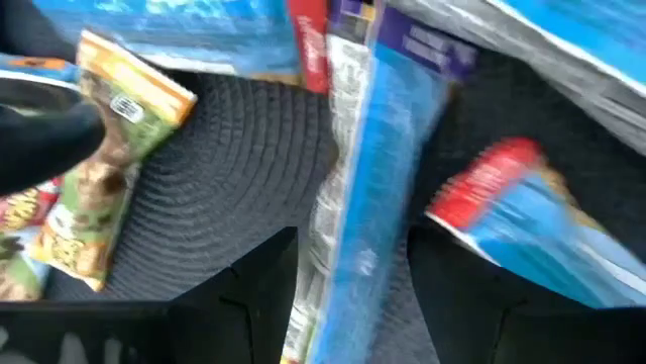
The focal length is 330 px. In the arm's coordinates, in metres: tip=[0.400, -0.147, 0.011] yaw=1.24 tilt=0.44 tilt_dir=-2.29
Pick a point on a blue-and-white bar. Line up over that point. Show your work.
Blue-and-white bar: at (363, 192)
Spot straight below the gripper: (355, 242)
Gap right in the image ≈ 0.005 m
Gap up in the image ≈ 0.020 m
Image right, in the arm's axes = (cos(yaw), sin(yaw)) = (cos(1.24), sin(1.24)) = (0.325, 0.946)
Image up, in the arm's axes = (-sin(yaw), cos(yaw)) = (-0.946, 0.325)
Move = gap right · image right + gap up · image up = 0.005 · (0.325, 0.946) + 0.020 · (-0.946, 0.325) = (-0.017, 0.011) m
Goal = tip + move = (0.400, -0.147) + (-0.017, 0.011) = (0.383, -0.136) m
Length of the move = √((-0.017)² + 0.011²) = 0.02025 m
Already lined up (within 0.02 m)? 0.02025 ≥ 0.02, so no
